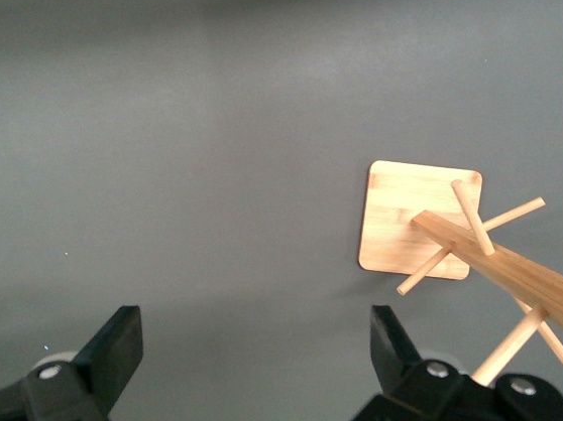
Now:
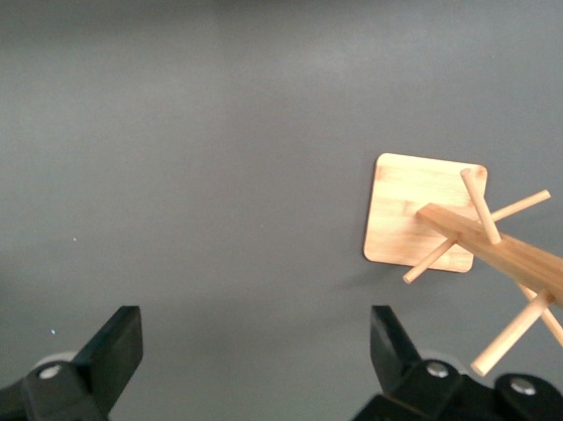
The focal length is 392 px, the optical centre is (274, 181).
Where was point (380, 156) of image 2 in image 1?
[373, 164]
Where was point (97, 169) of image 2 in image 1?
[88, 182]
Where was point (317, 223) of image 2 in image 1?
[311, 232]
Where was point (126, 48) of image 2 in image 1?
[115, 60]
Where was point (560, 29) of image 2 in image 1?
[552, 32]
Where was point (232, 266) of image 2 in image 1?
[226, 277]
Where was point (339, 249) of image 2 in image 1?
[334, 258]
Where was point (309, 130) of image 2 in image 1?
[301, 138]
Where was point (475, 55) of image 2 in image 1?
[467, 60]
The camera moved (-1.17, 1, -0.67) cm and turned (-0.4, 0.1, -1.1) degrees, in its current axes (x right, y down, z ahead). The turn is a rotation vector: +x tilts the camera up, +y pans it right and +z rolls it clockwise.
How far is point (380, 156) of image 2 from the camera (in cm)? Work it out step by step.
Match in image 1: (373, 164)
Lens distortion: small
With the camera's turn undone = (373, 164) rotated by (0.4, -0.1, 1.1) degrees = (373, 163)
Shift in x = 373 - 380 = -7 px, too small to triangulate
Depth by eye ≈ 56.5 cm
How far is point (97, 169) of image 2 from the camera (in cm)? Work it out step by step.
Match in image 1: (88, 182)
Lens distortion: small
With the camera's turn undone = (88, 182) rotated by (0.4, -0.1, 1.1) degrees = (87, 176)
Shift in x = 87 - 97 = -10 px
Pixels from centre = 87 - 274 = -187 px
Depth = (focal length × move right - pixels from centre × move ahead) / shift = (392 × (-1.17) - (-187) × (-0.67)) / (-10) = (-458.64 - 125.29) / (-10) = -583.93 / (-10) = 58.4 cm
